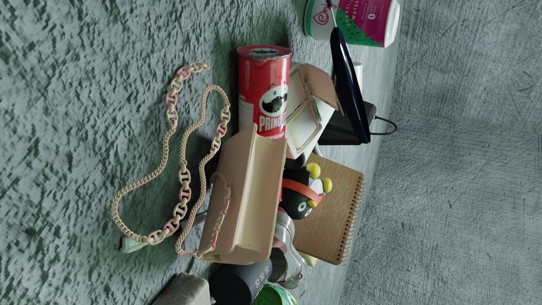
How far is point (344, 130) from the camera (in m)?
0.913
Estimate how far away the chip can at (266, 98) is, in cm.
55.7
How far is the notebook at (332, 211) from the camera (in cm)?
82.7
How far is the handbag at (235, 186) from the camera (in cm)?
44.9
